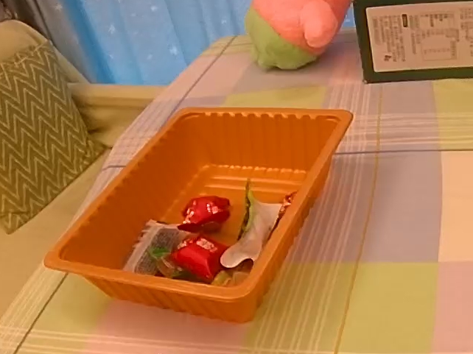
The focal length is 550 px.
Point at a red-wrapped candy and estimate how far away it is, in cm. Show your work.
Position in the image: (204, 213)
Edges: (183, 213), (230, 213)
Size in pixels = 230 - 183 = 47 px
Real size: about 4.6 cm
Distance from the camera = focal length * real size / size in pixels = 550 * 4.6 / 47 = 53.8 cm
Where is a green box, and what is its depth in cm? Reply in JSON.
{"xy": [441, 23], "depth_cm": 66.8}
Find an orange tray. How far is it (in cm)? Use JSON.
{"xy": [208, 149], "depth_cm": 63.6}
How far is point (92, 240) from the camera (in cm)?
49.5
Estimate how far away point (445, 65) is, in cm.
70.3
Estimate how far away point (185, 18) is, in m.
1.327
